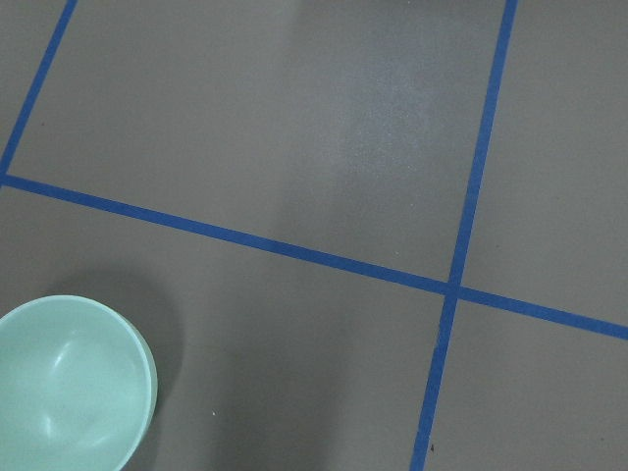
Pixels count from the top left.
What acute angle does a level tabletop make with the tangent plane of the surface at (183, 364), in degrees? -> 0°
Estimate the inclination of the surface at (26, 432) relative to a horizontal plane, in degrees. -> 44°
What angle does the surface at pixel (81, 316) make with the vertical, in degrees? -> 32°
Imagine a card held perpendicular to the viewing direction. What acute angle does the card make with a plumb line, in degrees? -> 79°
